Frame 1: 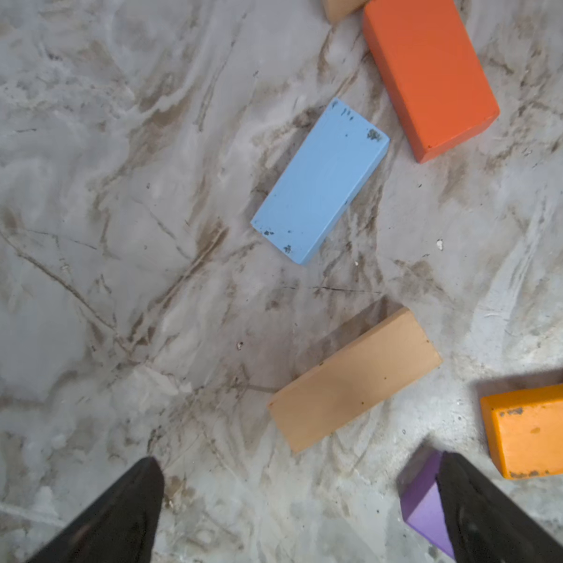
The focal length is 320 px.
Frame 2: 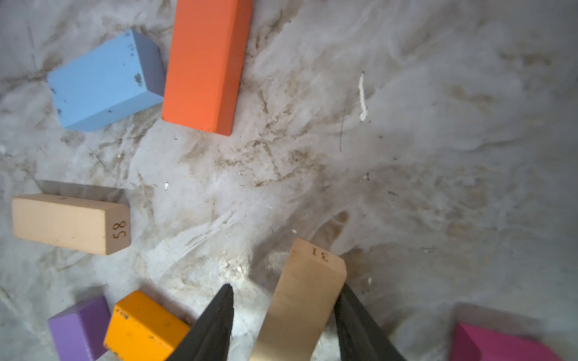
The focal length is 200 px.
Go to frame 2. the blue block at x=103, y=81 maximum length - 6 centimetres.
